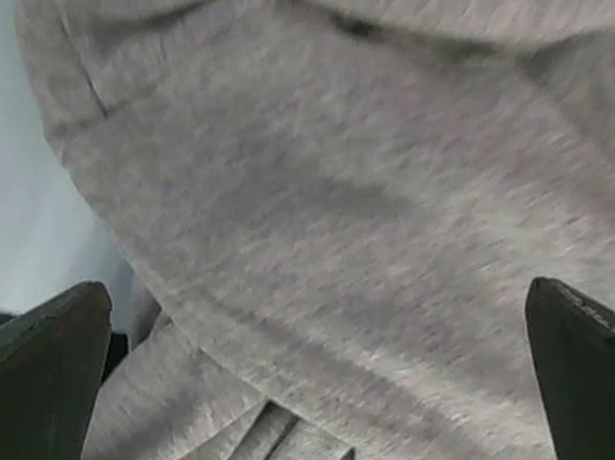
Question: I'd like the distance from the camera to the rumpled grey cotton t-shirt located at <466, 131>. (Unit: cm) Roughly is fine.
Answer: 19cm

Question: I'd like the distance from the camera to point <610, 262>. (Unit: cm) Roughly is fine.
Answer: 21cm

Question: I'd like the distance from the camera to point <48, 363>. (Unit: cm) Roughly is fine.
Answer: 12cm

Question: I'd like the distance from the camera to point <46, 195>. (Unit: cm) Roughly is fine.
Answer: 21cm

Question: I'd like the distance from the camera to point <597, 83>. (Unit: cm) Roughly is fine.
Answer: 21cm

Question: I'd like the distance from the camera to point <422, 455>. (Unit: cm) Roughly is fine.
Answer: 20cm

